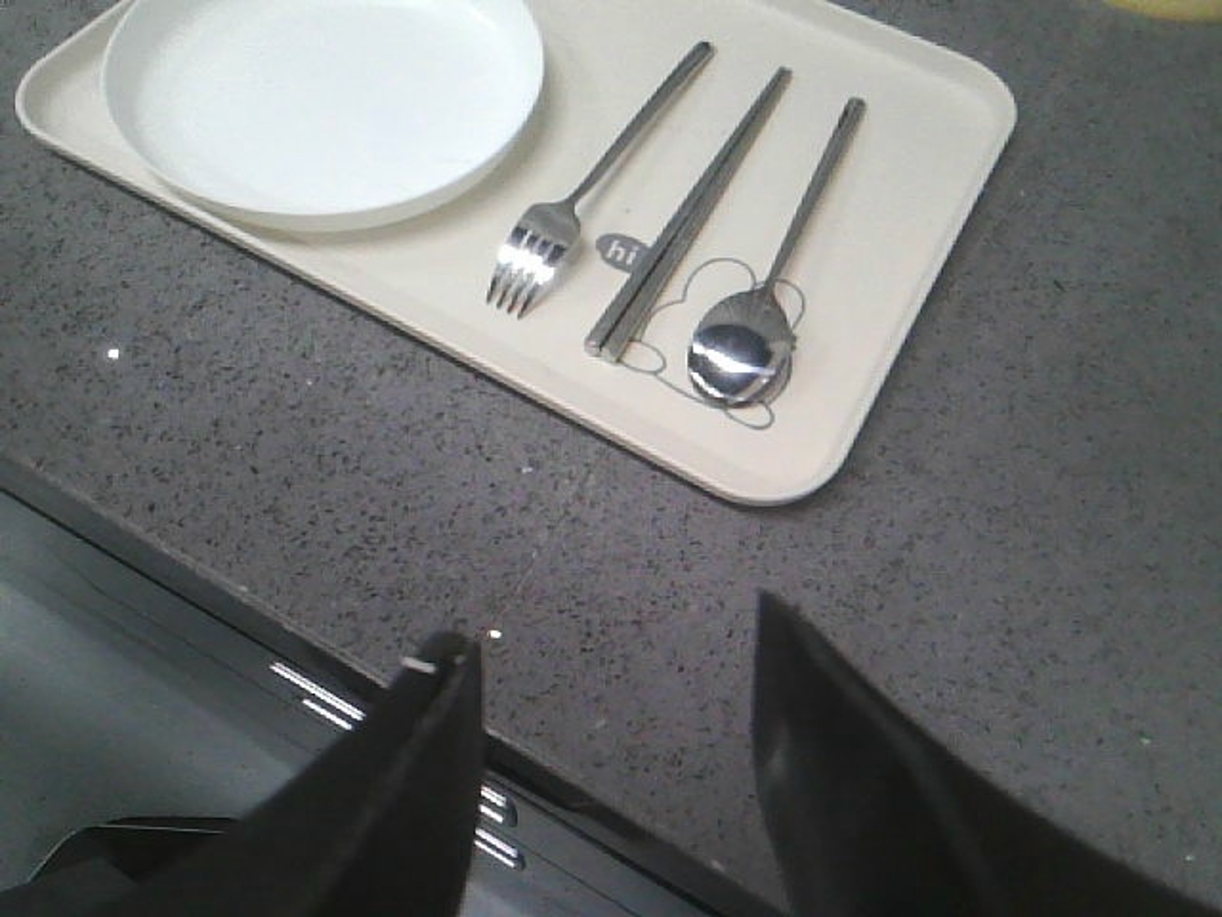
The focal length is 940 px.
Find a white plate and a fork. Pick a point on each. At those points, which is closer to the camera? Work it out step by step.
White plate: pixel (291, 113), depth ≈ 40.9 cm
Fork: pixel (545, 234), depth ≈ 37.2 cm
Depths: 37.2 < 40.9
Closer: fork
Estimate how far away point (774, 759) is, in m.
0.105
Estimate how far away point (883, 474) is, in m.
0.346
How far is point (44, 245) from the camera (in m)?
0.374
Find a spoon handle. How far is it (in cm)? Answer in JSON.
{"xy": [854, 106], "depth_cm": 43.8}
